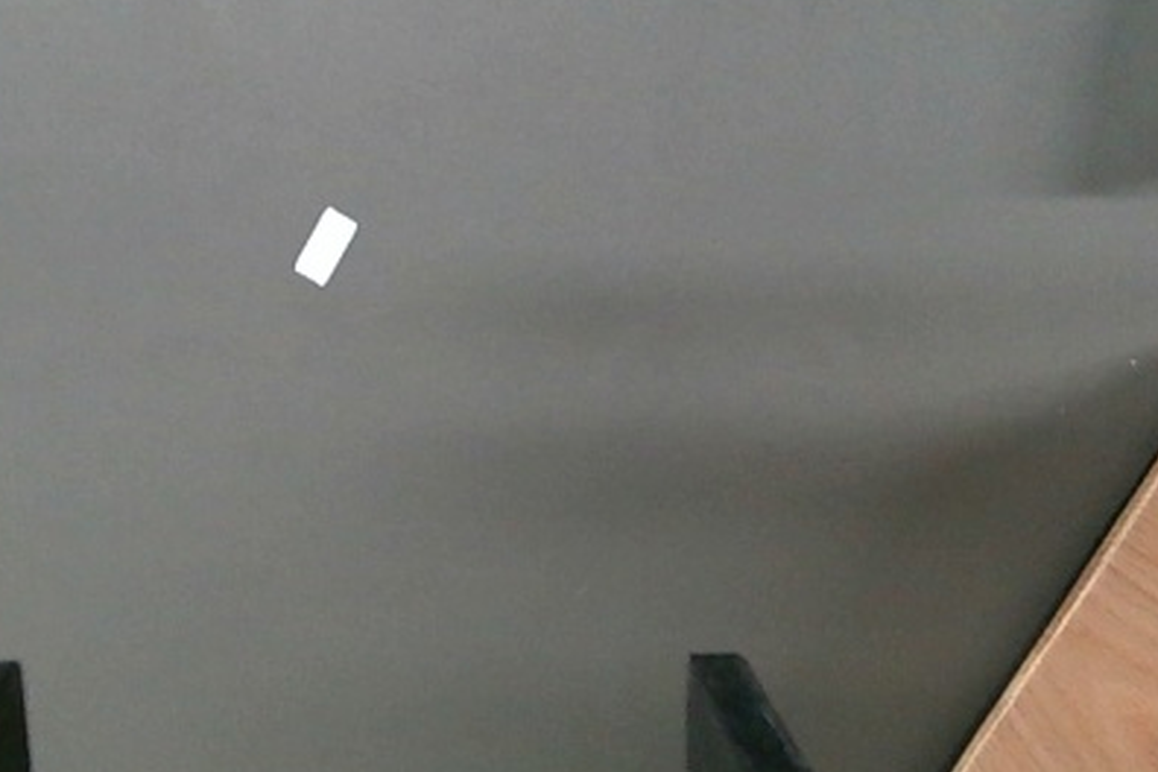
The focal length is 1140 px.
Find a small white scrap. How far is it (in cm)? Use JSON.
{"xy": [328, 247], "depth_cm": 56.3}
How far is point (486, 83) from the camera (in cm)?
54.1
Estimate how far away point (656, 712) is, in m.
0.644
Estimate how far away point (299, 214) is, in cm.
56.0
